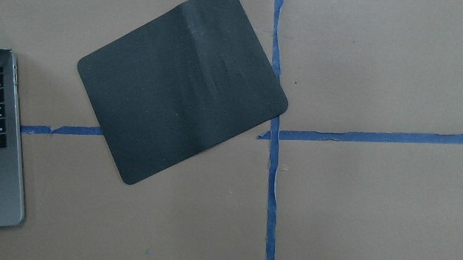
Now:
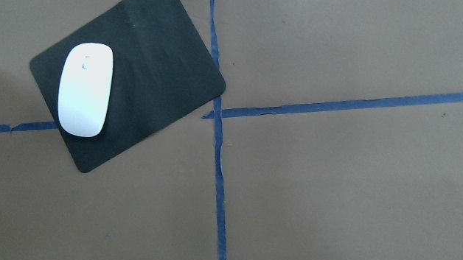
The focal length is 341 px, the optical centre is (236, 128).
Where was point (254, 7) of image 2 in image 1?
[323, 24]
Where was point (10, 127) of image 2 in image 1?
[51, 129]
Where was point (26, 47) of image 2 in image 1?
[74, 46]
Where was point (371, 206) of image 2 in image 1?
[436, 249]
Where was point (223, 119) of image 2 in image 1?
[280, 141]
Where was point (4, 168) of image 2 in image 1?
[43, 171]
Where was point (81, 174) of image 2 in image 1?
[124, 185]
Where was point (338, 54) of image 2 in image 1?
[412, 82]
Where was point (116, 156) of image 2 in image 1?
[163, 170]
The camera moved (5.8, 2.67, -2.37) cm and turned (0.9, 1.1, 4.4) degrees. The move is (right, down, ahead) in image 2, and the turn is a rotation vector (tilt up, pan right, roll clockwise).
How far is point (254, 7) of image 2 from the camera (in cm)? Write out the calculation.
Same point in image 1: (323, 24)
Lens distortion: small
With the camera's turn undone = (323, 24) rotated by (-0.9, -1.1, -4.4) degrees = (308, 24)
Disparity in x = 308 − 254 = 54 px
Pixels from centre = 308 − 236 = 72 px
Depth = (focal length × move right − pixels from centre × move ahead) / disparity = (341 × 5.8 − 72 × (-2.37)) / 54 = (1977.8 − (-170.64)) / 54 = 2148.44 / 54 = 39.8 cm
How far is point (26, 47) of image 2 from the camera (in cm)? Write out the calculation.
Same point in image 1: (74, 46)
Lens distortion: small
With the camera's turn undone = (74, 46) rotated by (-0.9, -1.1, -4.4) degrees = (61, 64)
Disparity in x = 61 − 26 = 35 px
Pixels from centre = 61 − 236 = -175 px
Depth = (focal length × move right − pixels from centre × move ahead) / disparity = (341 × 5.8 − (-175) × (-2.37)) / 35 = (1977.8 − 414.75) / 35 = 1563.05 / 35 = 44.7 cm
